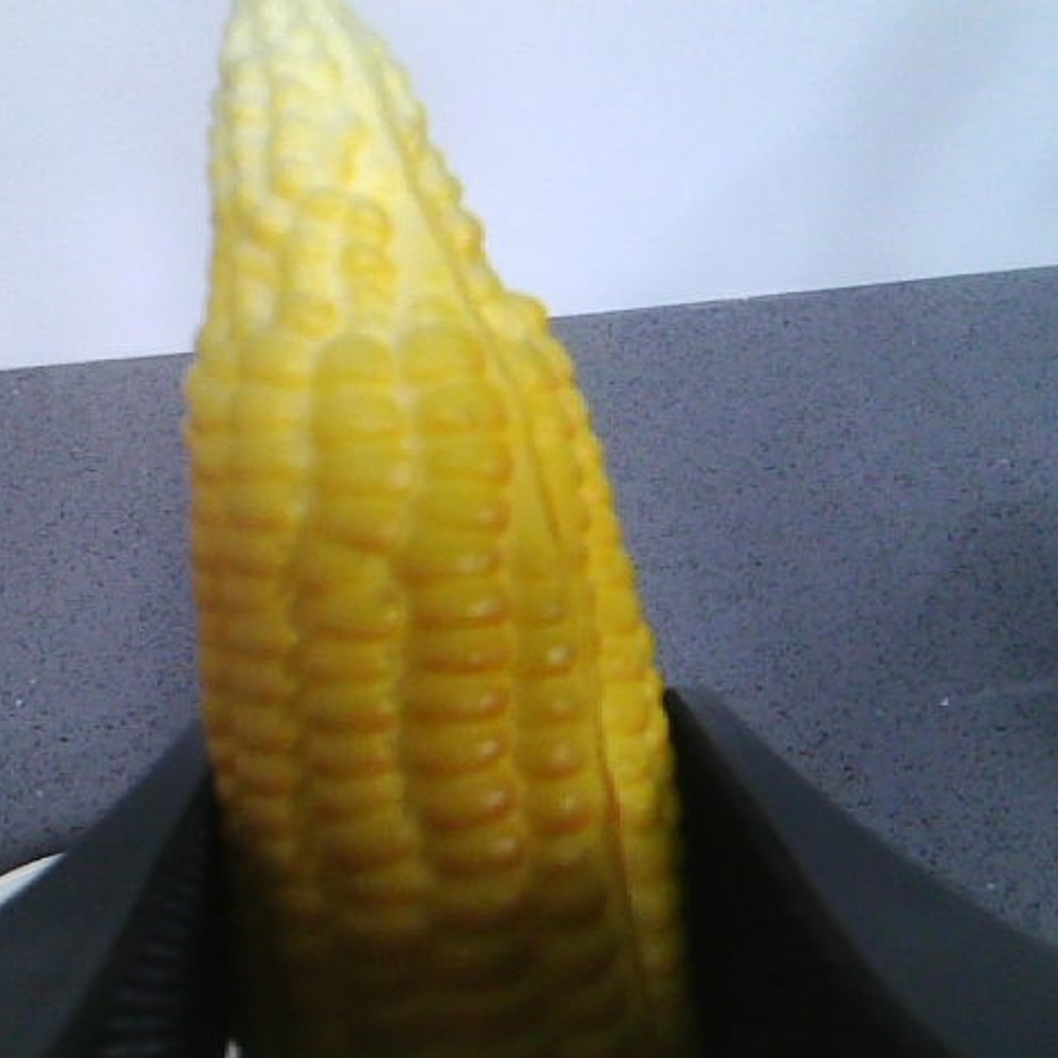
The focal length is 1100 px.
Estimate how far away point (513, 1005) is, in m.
0.089
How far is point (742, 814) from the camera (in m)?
0.092
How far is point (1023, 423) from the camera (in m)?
0.590
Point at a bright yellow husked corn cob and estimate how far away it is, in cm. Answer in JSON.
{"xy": [439, 742], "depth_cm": 8.9}
